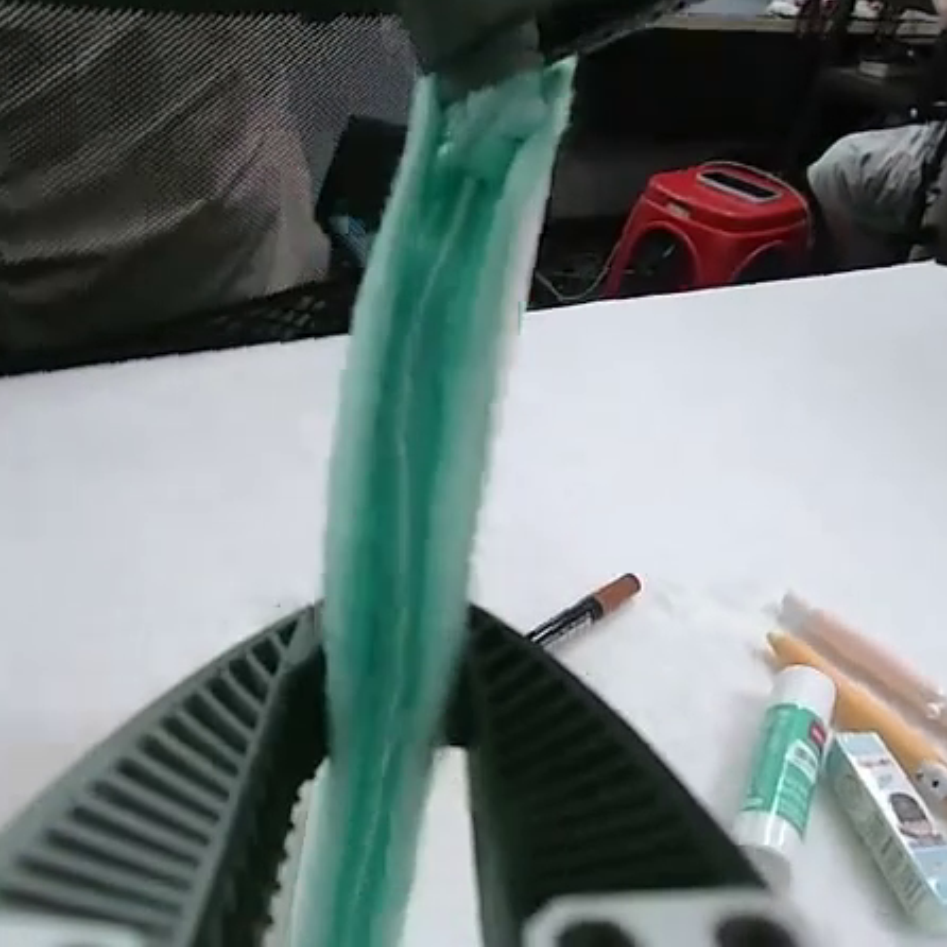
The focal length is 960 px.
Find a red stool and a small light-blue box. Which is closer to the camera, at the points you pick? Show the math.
Red stool: pixel (718, 224), depth ≈ 148.7 cm
Small light-blue box: pixel (926, 871), depth ≈ 26.7 cm
Depths: 26.7 < 148.7
Closer to the camera: small light-blue box
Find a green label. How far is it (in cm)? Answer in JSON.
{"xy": [795, 735], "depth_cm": 30.6}
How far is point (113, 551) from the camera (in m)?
0.377
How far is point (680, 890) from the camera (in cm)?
8.7
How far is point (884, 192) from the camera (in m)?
1.337
